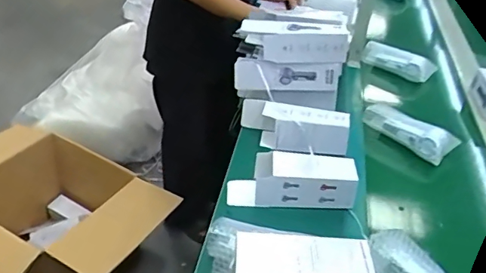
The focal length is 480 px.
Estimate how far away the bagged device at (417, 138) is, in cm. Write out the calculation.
Opposite edges: (369, 105), (448, 153)
Actual size: about 22.4 cm
Apparent size = sqrt((448 - 369)^2 + (153 - 105)^2) = 92 px
Distance from the camera = focal length * actual size / apparent size = 480 * 22.4 / 92 = 116.9 cm
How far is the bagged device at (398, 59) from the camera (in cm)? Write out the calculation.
Opposite edges: (364, 47), (432, 74)
Actual size: about 22.3 cm
Apparent size = sqrt((432 - 364)^2 + (74 - 47)^2) = 73 px
Distance from the camera = focal length * actual size / apparent size = 480 * 22.3 / 73 = 146.6 cm
